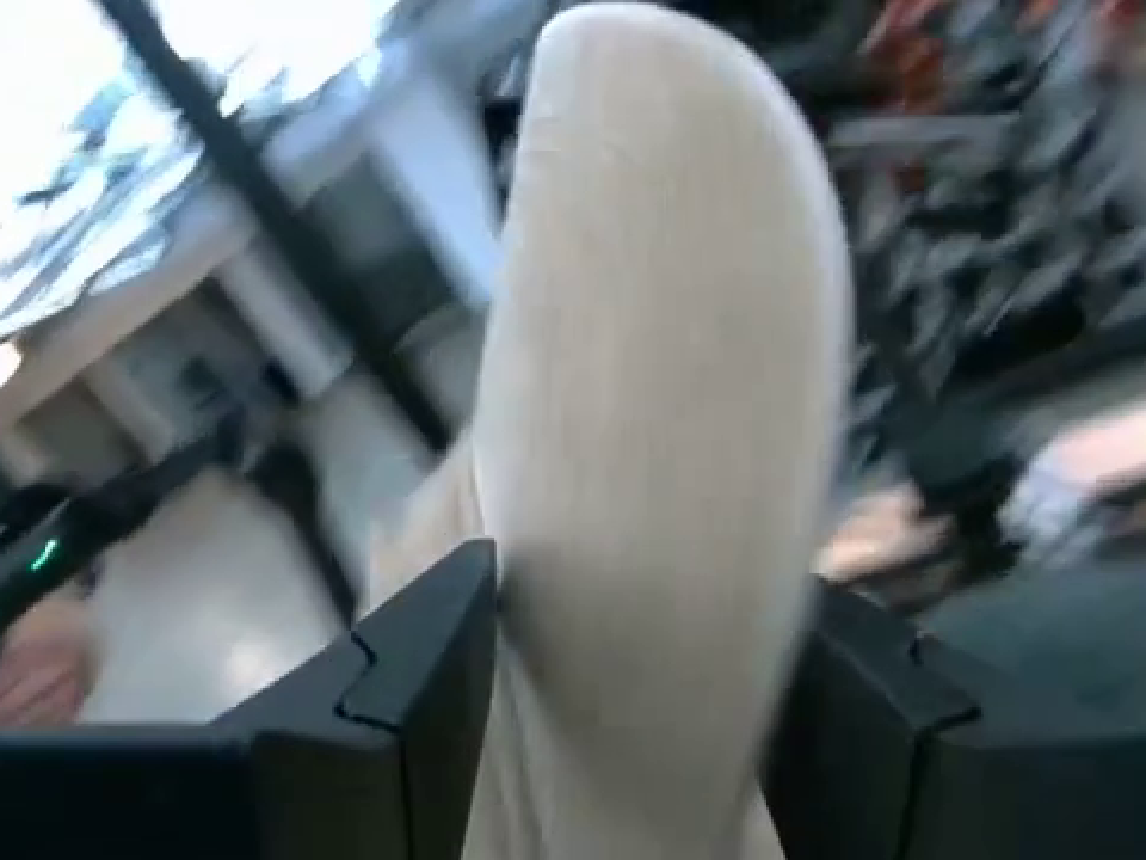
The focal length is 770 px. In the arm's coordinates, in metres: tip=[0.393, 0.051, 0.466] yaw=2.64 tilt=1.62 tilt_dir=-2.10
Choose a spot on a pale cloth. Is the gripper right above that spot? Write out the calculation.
Pale cloth: at (655, 385)
Where the gripper would land: (600, 566)
Error right in the picture: about 0.020 m
Error up in the picture: about -0.011 m, after correcting for the viewing angle (in raw pixels, the point is above the landing spot)
Picture right, in the arm's axes = (cos(yaw), sin(yaw)) = (cos(2.64), sin(2.64)) = (-0.877, 0.481)
Picture up, in the arm's axes = (-sin(yaw), cos(yaw)) = (-0.481, -0.877)
Move = error right * picture right + error up * picture up = 0.020 * (-0.877, 0.481) + (-0.011) * (-0.481, -0.877) = (-0.012, 0.019) m
New position = tip + move = (0.393, 0.051) + (-0.012, 0.019) = (0.381, 0.070) m
Length of the move = sqrt((-0.012)^2 + 0.019^2) = 0.022 m
Lined up (within 0.02 m)? 0.022 >= 0.02, so no
